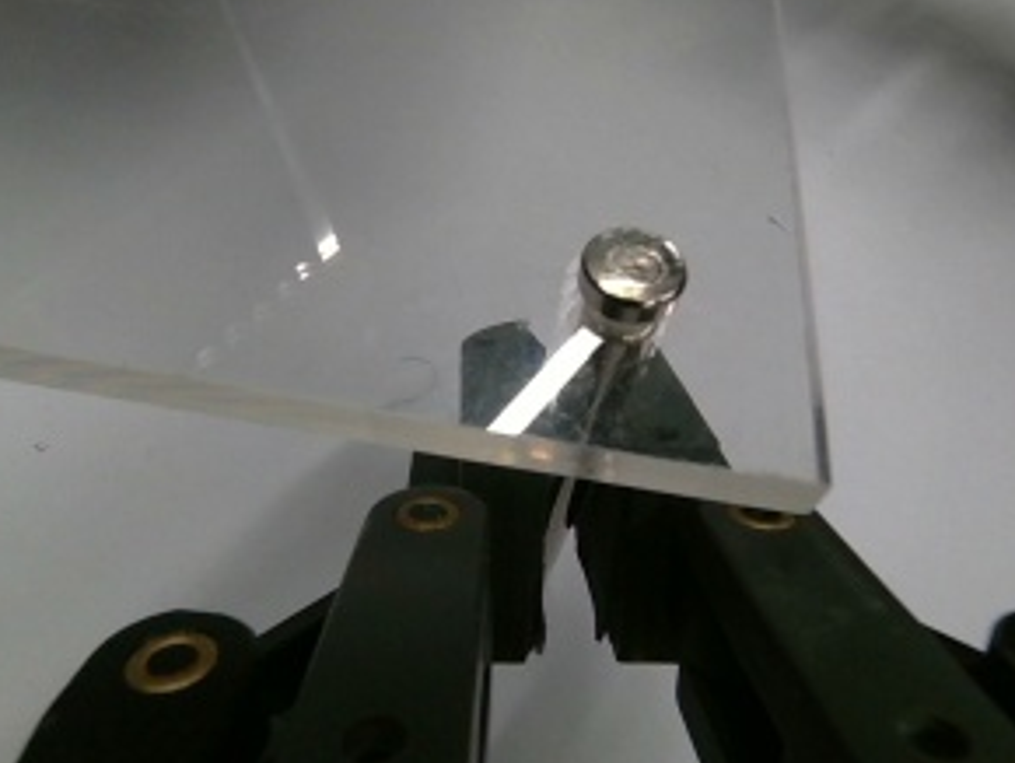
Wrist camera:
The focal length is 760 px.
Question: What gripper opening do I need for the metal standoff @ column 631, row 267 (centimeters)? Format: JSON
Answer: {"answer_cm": 1.2}

